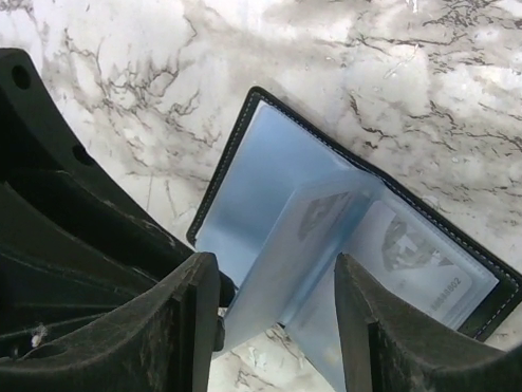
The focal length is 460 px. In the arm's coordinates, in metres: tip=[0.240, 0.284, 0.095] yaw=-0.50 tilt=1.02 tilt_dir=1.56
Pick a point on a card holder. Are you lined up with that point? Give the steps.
Card holder: pixel (302, 205)
Spot straight below the gripper: (381, 242)
Error right in the image ≈ -0.005 m
Error up in the image ≈ 0.019 m
Image right, in the arm's axes = (cos(yaw), sin(yaw)) = (cos(-0.50), sin(-0.50)) = (0.878, -0.479)
Image up, in the arm's axes = (-sin(yaw), cos(yaw)) = (0.479, 0.878)
Move = error right × image right + error up × image up = -0.005 × (0.878, -0.479) + 0.019 × (0.479, 0.878) = (0.005, 0.019) m
Goal = tip + move = (0.240, 0.284) + (0.005, 0.019) = (0.245, 0.303) m
Distance to move = √(0.005² + 0.019²) = 0.01965 m
Lined up (within 0.02 m)? 0.01965 < 0.02, so yes
